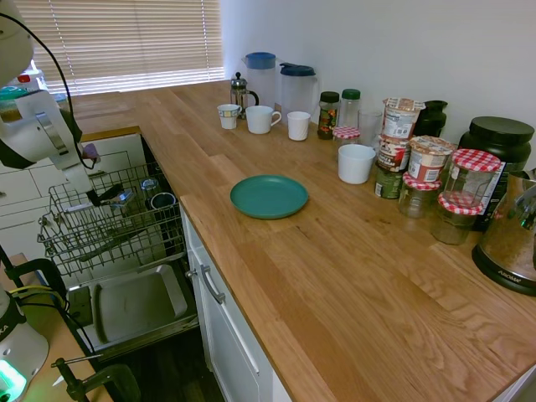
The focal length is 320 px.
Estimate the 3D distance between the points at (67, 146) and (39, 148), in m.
0.059
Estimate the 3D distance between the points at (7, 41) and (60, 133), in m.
0.233
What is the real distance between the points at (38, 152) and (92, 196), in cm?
25.7
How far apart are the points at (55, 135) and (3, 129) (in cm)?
9.3
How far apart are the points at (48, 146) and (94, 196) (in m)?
0.262
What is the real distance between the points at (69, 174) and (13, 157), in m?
0.135
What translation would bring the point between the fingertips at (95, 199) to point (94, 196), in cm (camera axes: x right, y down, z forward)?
0.7, -1.0, -2.2
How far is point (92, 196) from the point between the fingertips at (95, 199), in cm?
2.7
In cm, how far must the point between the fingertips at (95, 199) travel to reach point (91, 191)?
4.6
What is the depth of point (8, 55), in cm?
56.7
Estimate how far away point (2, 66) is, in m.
0.575
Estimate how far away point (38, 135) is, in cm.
73.0
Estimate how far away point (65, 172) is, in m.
0.839
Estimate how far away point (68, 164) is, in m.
0.836
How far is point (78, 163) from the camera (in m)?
0.852
